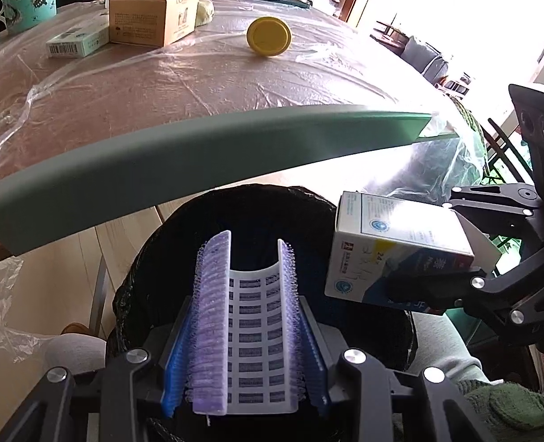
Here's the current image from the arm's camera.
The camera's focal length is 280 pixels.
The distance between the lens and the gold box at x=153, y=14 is 0.149 meters.
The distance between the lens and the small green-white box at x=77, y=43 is 0.138 meters.
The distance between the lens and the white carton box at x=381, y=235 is 0.121 meters.
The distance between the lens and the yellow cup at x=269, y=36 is 0.184 meters.
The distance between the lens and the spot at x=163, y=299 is 0.188 meters.
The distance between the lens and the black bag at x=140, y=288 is 0.170 meters.
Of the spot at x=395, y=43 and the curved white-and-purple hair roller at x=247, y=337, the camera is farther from the spot at x=395, y=43.
